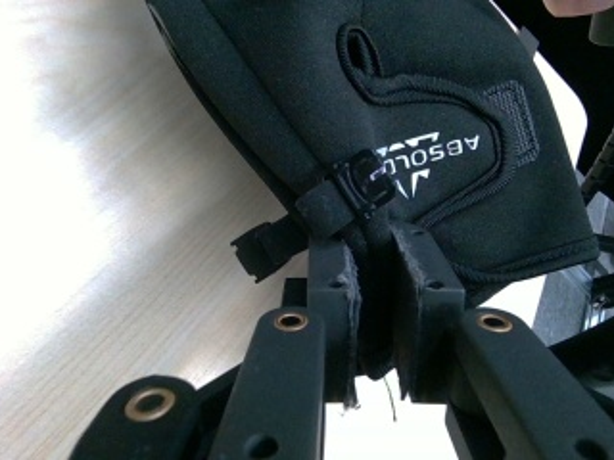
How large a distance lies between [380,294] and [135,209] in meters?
0.10

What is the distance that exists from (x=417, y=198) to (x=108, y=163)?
0.11 m

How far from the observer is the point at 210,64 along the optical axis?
0.09 metres

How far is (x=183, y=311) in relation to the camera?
0.14 metres

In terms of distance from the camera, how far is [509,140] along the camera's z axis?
121 millimetres

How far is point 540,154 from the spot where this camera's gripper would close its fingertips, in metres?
0.07

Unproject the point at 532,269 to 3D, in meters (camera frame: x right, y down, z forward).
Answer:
(0.068, 0.012, 0.121)

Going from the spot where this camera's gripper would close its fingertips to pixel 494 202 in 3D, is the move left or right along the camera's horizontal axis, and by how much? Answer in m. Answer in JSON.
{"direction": "right", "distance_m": 0.039}

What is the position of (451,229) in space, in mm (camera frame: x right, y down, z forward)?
(39, 0, 111)

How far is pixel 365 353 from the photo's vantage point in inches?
3.61

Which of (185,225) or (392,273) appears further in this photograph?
(185,225)

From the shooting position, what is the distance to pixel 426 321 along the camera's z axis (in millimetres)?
72

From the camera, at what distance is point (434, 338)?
2.86 inches

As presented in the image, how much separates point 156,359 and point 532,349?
0.11m

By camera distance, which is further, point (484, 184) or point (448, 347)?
point (484, 184)

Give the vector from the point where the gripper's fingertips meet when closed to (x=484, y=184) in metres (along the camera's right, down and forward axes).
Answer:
(0.034, -0.020, 0.003)

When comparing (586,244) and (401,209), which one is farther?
(586,244)

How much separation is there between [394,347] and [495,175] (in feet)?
0.20

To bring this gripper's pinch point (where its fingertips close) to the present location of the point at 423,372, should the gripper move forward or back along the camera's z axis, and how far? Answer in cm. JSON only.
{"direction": "back", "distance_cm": 3.8}

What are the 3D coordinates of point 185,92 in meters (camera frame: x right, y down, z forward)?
(-0.050, -0.056, 0.174)

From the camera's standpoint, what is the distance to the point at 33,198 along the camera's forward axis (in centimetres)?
13.7

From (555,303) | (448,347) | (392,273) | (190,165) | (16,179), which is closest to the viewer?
(448,347)

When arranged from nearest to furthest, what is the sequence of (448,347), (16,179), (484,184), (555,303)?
1. (448,347)
2. (484,184)
3. (16,179)
4. (555,303)

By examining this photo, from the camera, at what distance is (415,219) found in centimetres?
10.3

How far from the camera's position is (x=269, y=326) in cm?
6.9

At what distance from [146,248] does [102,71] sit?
7.1 centimetres

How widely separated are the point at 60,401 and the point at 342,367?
0.09 meters
